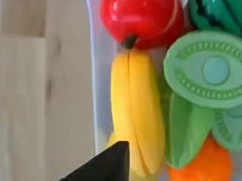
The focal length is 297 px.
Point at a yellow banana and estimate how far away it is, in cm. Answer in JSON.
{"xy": [137, 112], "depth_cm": 19.4}
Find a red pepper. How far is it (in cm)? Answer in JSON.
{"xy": [140, 3], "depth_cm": 19.7}
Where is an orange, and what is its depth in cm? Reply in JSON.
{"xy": [200, 175], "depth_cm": 22.6}
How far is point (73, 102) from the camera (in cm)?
26.0
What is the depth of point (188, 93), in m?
0.189
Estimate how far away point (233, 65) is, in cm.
19.5
